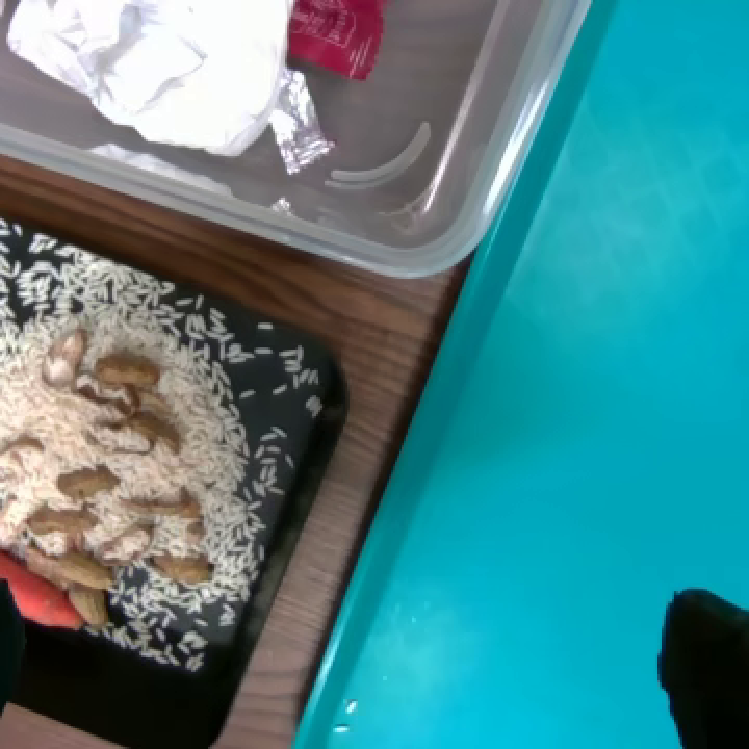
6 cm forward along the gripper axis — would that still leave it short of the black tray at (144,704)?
yes
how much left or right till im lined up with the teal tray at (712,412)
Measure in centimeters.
Just about 14 cm right.
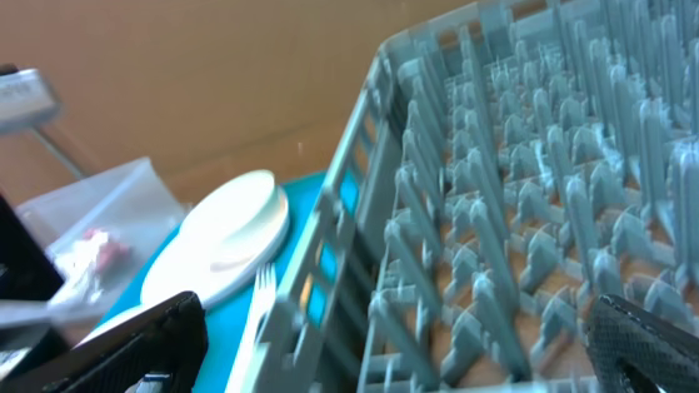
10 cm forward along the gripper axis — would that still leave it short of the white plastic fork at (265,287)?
yes
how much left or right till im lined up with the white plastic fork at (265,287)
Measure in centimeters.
Just about 12 cm left.
